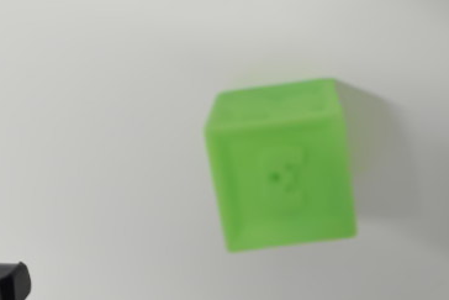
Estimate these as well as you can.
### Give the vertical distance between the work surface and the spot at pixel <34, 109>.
Approximately 0.0 centimeters.

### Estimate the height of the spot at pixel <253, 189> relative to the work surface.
Approximately 5.1 centimeters.

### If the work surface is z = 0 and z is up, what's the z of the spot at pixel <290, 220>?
Approximately 5.2 centimeters.

